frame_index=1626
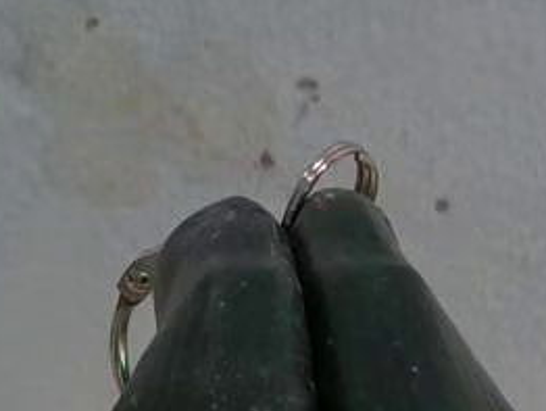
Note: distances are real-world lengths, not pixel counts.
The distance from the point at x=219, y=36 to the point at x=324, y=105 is 1.4 inches.
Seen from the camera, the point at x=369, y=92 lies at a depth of 9.2 inches.
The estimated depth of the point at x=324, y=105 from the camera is 9.3 inches.
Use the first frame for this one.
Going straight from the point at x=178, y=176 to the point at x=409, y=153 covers 2.7 inches.
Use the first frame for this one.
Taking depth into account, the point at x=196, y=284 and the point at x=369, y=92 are 6.6 inches apart.
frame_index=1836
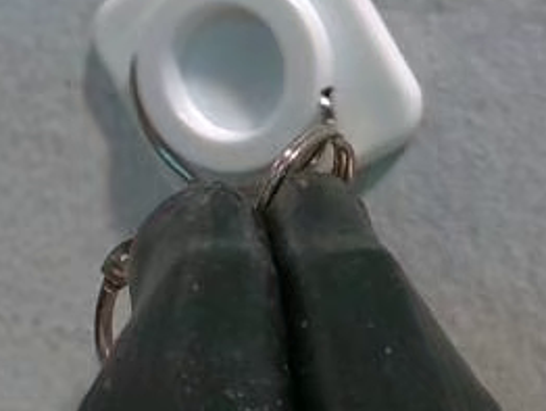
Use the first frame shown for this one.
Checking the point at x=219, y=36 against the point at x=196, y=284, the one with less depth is the point at x=196, y=284.
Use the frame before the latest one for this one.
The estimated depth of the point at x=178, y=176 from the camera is 9.9 inches.
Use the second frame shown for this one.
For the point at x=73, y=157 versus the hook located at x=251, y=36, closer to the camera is the hook located at x=251, y=36.
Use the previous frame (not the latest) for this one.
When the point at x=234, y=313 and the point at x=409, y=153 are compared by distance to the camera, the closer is the point at x=234, y=313.
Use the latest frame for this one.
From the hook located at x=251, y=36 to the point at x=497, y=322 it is 1.9 inches.
